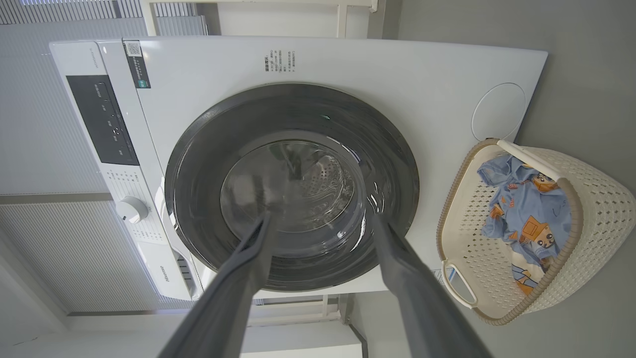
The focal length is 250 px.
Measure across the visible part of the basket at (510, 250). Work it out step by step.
True span ≈ 29.5 cm
Edges: (472, 308), (572, 157)
Apparent span = √((572 − 472)² + (308 − 157)²) = 181 px
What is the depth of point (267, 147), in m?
0.430
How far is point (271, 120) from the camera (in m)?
0.372
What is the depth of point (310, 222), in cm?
56.8
